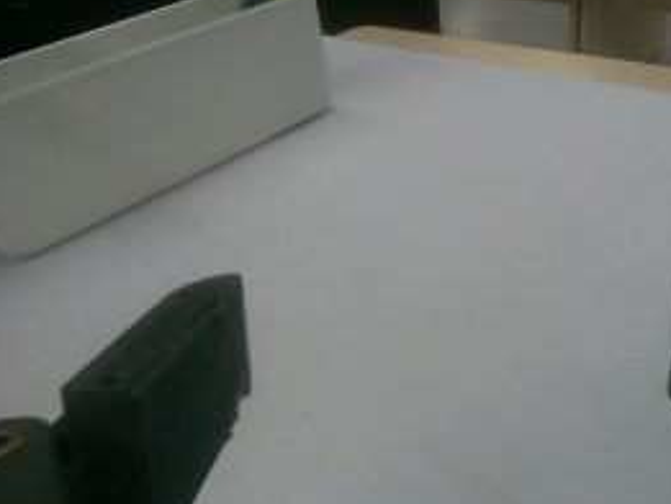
**Question:** Checking: how far is the bin @ [122, 119] from my camera right now?
**Answer:** Approximately 14.8 inches.

**Question:** By what amount is the spot at pixel [492, 392] deeper than the spot at pixel [636, 466]?
**Answer:** That's about 1.5 inches.

**Question:** Need to know if the spot at pixel [11, 369] is further from the camera than the spot at pixel [173, 29]. Reply YES or NO.
**Answer:** NO

**Question:** is the spot at pixel [646, 137] closer than 20 inches to the camera
Reply YES or NO.
**Answer:** YES

**Question:** Estimate the distance that separates the spot at pixel [492, 209] and the spot at pixel [492, 392].
**Answer:** approx 5.1 inches

**Question:** Estimate depth: the spot at pixel [147, 291].
**Answer:** 12.8 inches or so.

